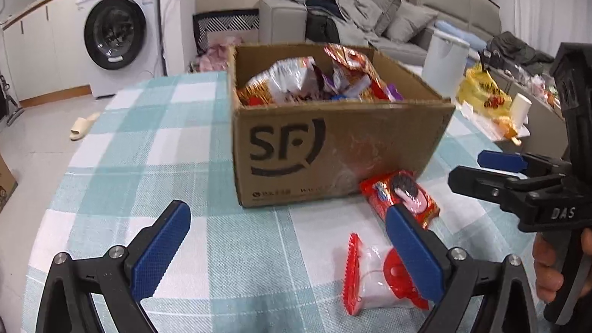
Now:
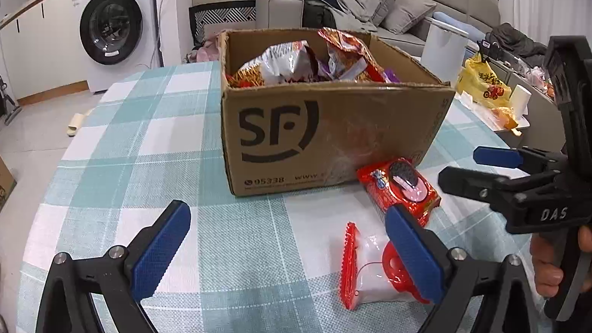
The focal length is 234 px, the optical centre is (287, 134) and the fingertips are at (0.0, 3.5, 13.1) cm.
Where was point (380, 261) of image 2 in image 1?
[381, 269]
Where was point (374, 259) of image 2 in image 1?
[376, 267]
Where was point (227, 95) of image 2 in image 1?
[240, 114]
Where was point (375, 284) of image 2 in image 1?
[376, 291]
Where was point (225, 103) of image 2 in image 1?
[237, 121]
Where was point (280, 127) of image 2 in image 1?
[289, 143]
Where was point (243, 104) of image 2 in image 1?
[254, 122]
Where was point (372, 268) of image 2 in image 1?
[374, 276]
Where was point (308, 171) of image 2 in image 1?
[313, 183]
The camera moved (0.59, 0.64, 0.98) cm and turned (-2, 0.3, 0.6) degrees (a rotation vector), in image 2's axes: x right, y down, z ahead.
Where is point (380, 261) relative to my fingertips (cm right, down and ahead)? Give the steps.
Same point in image 1: (381, 269)
Lens distortion: too large to triangulate
Depth by eye ≈ 15.4 cm
Right of the camera ≈ 7.4 cm
Down from the camera ≈ 10.0 cm
From the fingertips = (right, down, depth) − fingertips = (7.4, 10.0, 15.4) − (0.0, 3.5, 13.1) = (7.4, 6.5, 2.3) cm
Would closing now pinch that exact spot? no
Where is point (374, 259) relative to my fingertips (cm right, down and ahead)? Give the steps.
Same point in image 1: (376, 267)
Lens distortion: too large to triangulate
Depth by eye ≈ 15.7 cm
Right of the camera ≈ 7.0 cm
Down from the camera ≈ 9.9 cm
From the fingertips = (right, down, depth) − fingertips = (7.0, 9.9, 15.7) − (0.0, 3.5, 13.1) = (7.0, 6.4, 2.6) cm
Would closing now pinch that exact spot? no
